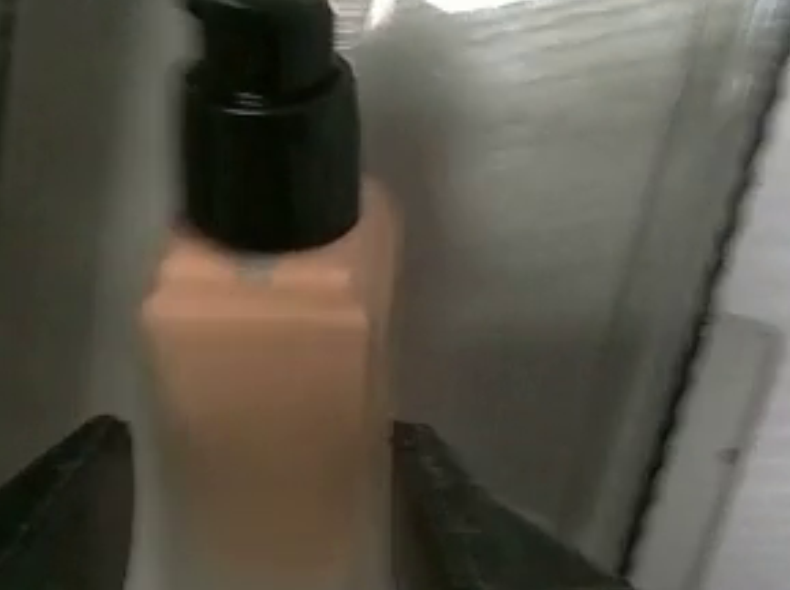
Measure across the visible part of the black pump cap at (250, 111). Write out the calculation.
Physical size ≈ 2.2 cm
Edges: (181, 111), (359, 111)
Apparent size = 359 - 181 = 178 px
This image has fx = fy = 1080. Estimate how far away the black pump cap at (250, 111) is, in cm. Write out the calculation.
Distance = focal length × physical size / apparent size = 1080 × 2.2 / 178 = 13.3 cm
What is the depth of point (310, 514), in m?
0.152
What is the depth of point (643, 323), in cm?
17.9
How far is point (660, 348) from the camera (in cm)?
17.9
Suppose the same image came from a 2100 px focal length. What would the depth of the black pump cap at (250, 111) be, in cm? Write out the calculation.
Distance = focal length × physical size / apparent size = 2100 × 2.2 / 178 = 26.0 cm
